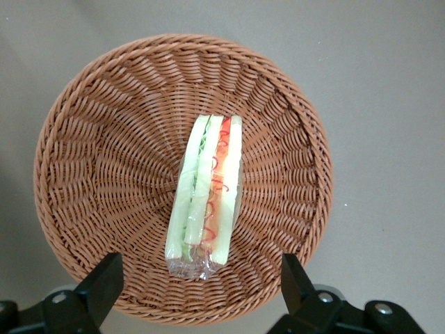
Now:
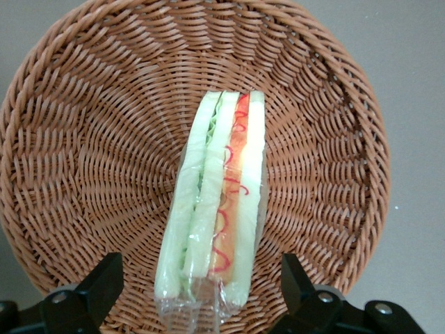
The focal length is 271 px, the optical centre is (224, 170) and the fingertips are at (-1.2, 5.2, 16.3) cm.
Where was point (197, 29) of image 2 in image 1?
[192, 69]
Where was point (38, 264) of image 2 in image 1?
[65, 247]
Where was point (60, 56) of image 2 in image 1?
[89, 88]
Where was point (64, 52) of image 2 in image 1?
[92, 85]
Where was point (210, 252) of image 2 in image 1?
[202, 228]
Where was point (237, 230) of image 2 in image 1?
[220, 214]
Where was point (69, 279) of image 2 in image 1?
[88, 260]
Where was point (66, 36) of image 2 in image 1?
[96, 75]
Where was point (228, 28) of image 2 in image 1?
[215, 69]
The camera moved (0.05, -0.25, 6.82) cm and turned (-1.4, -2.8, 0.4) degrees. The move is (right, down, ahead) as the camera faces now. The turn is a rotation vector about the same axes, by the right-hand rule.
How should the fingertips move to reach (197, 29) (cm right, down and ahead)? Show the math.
In image 1: (192, 69)
Lens distortion: small
Corrected for the turn = (192, 69) rotated by (1.4, 2.8, -0.4) degrees = (204, 62)
Disparity in y = 62 − 29 = 33 px
Pixels from centre = 62 − 170 = -108 px
Depth = (focal length × move down − pixels from centre × move ahead) ÷ disparity = (271 × (-0.25) − (-108) × 6.82) ÷ 33 = (-67.75 − (-736.56)) ÷ 33 = 668.81 ÷ 33 = 20.3 cm
Right of the camera ≈ -2.1 cm
Down from the camera ≈ -10.7 cm
From the fingertips = (right, down, depth) − fingertips = (-2.1, -10.7, 20.3) − (-1.2, 5.2, 16.3) = (-0.9, -15.9, 4.0) cm
Between the fingers? no
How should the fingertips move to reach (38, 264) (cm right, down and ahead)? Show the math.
In image 1: (65, 247)
Lens distortion: small
Corrected for the turn = (65, 247) rotated by (1.4, 2.8, -0.4) degrees = (84, 239)
Disparity in x = 84 − 38 = 46 px
Pixels from centre = 84 − 224 = -140 px
Depth = (focal length × move right − pixels from centre × move ahead) ÷ disparity = (271 × 0.05 − (-140) × 6.82) ÷ 46 = (13.55 − (-954.8)) ÷ 46 = 968.35 ÷ 46 = 21.1 cm
Right of the camera = (x − centre x) × depth ÷ focal length = (38 − 224) × 21.1 ÷ 271 = -14.5 cm
Down from the camera = (y − centre y) × depth ÷ focal length = (264 − 170) × 21.1 ÷ 271 = 7.3 cm
From the fingertips = (right, down, depth) − fingertips = (-14.5, 7.3, 21.1) − (-1.2, 5.2, 16.3) = (-13.3, 2.1, 4.8) cm
Between the fingers? no
